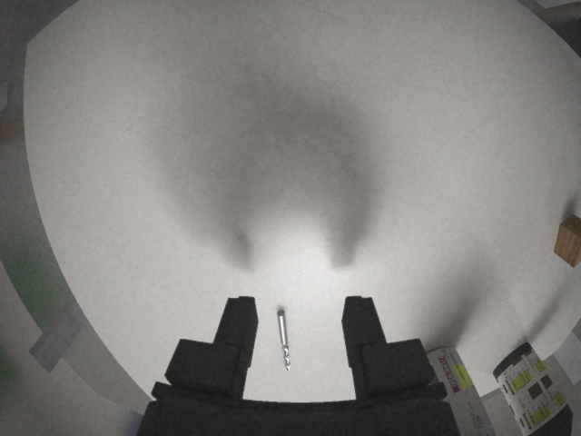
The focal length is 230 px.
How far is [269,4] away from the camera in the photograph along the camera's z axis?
2.62 inches

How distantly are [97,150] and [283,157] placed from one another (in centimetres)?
10.1

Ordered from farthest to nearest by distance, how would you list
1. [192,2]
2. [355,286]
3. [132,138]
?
1. [355,286]
2. [132,138]
3. [192,2]

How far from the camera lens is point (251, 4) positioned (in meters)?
0.066

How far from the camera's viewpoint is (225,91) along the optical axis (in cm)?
8.2

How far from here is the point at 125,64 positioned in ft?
0.244

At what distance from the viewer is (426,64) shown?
0.073 meters

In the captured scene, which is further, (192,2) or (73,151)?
(73,151)

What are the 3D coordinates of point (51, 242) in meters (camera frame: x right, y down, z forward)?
(-0.194, 0.020, 0.116)

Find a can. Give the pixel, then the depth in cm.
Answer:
[460,392], 9.8 cm

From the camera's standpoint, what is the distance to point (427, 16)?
6.3 centimetres

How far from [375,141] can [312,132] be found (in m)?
0.026

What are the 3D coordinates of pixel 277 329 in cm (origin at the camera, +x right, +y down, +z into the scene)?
(-0.8, 6.8, 13.2)

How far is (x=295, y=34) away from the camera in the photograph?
72mm

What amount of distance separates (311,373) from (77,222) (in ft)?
0.664

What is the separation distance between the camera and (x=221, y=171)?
0.095 m

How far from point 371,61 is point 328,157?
46 millimetres

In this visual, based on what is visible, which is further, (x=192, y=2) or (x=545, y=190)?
(x=545, y=190)
